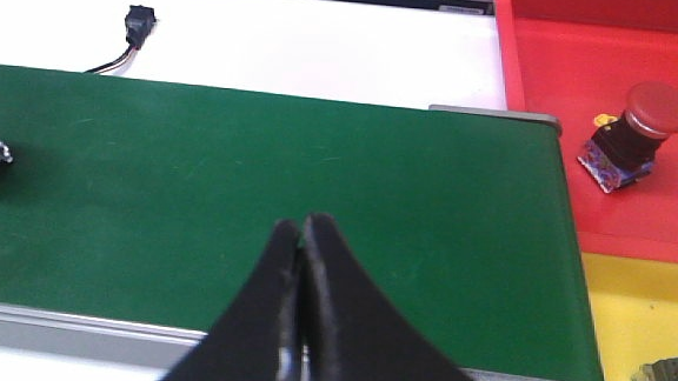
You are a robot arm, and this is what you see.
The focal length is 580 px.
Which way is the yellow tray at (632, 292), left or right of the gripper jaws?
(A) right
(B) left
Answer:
A
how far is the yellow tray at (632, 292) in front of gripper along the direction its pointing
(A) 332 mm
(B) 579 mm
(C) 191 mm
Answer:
C
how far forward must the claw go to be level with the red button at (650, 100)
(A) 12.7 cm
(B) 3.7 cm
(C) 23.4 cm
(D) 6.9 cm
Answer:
C
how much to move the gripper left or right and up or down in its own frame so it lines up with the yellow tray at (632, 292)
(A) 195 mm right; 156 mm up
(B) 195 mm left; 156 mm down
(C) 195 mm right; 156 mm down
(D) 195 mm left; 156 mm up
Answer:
C
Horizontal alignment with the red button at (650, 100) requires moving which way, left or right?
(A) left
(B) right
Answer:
B
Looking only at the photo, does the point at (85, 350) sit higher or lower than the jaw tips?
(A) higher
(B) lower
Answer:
B
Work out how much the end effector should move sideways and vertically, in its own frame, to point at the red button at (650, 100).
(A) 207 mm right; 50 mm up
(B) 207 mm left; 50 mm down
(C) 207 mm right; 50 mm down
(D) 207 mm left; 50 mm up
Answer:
C
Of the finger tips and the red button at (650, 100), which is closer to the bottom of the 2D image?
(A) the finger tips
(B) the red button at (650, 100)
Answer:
A
